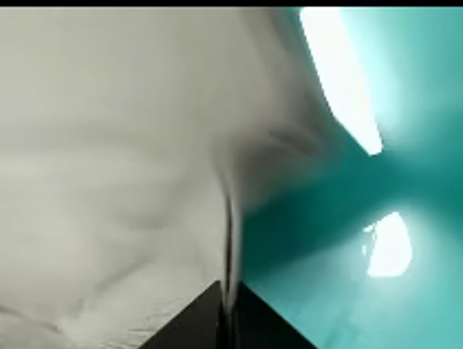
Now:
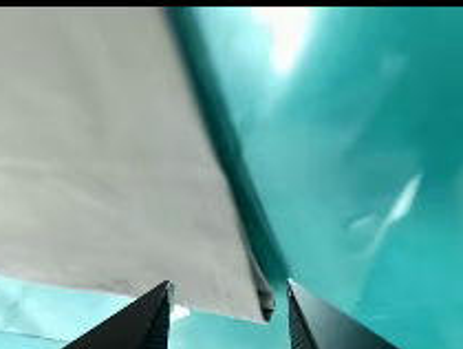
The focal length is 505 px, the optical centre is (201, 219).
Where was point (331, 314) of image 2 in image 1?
on the gripper
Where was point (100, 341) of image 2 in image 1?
on the gripper
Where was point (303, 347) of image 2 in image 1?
on the gripper
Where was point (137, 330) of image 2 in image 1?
on the gripper
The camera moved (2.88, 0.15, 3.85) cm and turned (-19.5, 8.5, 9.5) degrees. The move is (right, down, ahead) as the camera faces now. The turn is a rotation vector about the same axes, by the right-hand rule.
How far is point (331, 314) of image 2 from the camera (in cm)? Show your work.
In image 1: it moves with the camera, so can't triangulate
Depth by eye ≈ 14.1 cm
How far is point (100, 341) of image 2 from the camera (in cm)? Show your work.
In image 1: it moves with the camera, so can't triangulate
Depth by eye ≈ 12.0 cm
